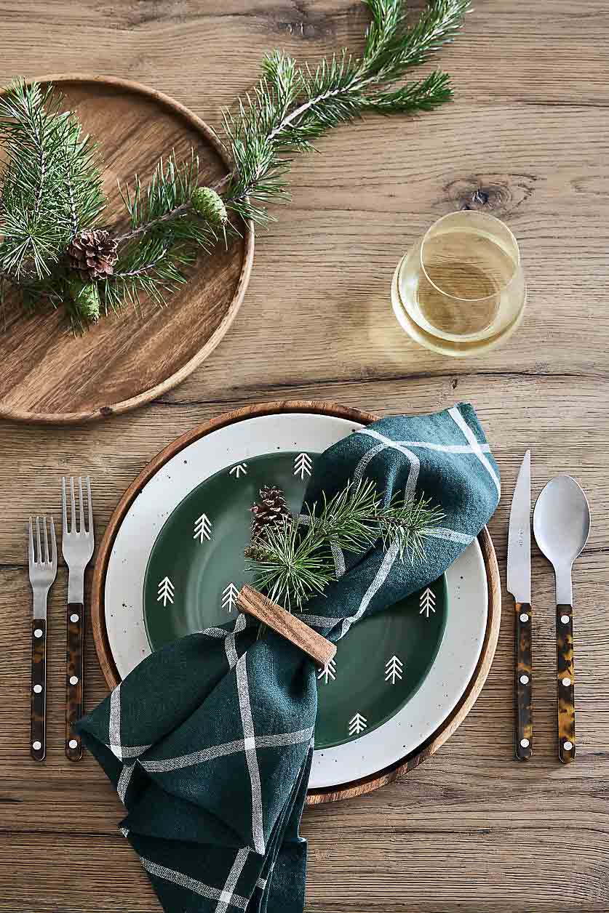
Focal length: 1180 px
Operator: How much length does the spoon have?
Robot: 21.7 centimetres.
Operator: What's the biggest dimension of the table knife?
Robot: 22.9 centimetres.
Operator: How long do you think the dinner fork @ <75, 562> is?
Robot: 20.4 centimetres.
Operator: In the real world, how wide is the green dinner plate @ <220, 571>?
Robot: 21.9 centimetres.
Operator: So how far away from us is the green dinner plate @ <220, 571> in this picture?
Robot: 86.3 centimetres.
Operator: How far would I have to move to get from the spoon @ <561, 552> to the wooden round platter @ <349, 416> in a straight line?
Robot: 18.9 centimetres.
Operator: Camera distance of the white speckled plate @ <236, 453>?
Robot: 86.9 centimetres.
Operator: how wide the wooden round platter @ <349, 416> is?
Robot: 29.1 centimetres.
